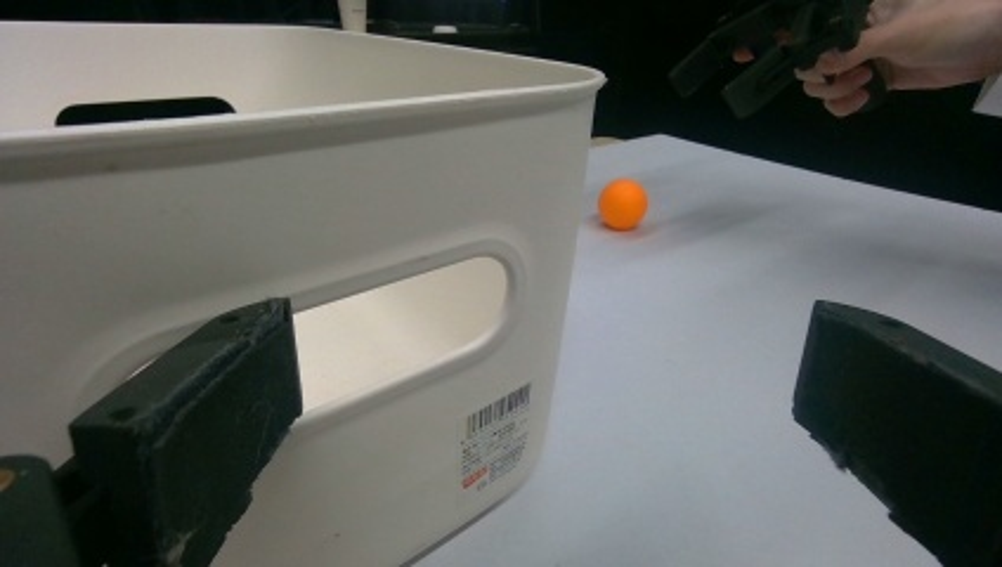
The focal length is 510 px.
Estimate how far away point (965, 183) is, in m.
0.617
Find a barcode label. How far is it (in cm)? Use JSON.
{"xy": [495, 438], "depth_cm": 17.7}
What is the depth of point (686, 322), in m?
0.315
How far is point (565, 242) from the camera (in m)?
0.160
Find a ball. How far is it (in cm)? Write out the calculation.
Location: (622, 204)
Opposite edges: (623, 178), (623, 230)
Apparent size = 230 - 178 = 52 px
Physical size ≈ 4.3 cm
Depth = focal length * physical size / apparent size = 510 * 4.3 / 52 = 42.2 cm
